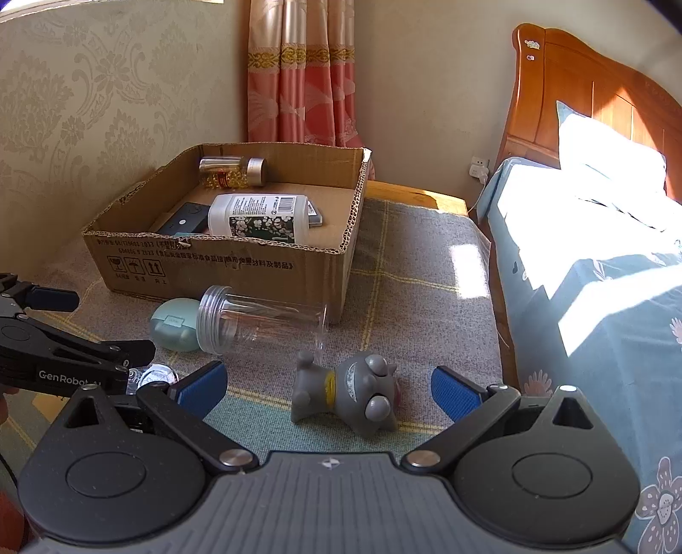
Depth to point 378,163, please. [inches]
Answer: ~54.6 inches.
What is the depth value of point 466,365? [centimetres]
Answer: ~24.1 centimetres.
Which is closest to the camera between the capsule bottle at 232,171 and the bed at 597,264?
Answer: The capsule bottle.
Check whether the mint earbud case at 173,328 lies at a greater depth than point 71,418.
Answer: Yes.
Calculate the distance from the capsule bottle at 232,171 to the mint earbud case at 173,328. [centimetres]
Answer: ~24.7 centimetres.
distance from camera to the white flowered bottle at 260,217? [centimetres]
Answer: ~24.9 centimetres.
